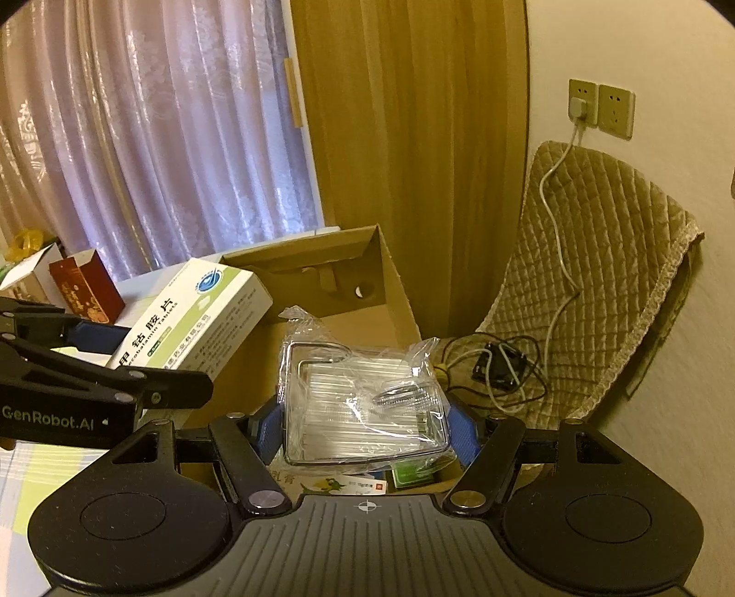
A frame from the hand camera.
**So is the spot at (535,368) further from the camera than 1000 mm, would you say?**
no

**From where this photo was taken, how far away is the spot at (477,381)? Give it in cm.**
around 76.0 cm

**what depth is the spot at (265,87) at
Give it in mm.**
around 1125 mm

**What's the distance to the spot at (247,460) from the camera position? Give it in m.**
around 0.071 m

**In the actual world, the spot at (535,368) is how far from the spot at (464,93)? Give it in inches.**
around 24.5 in

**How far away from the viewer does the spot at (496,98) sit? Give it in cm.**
around 60.1 cm

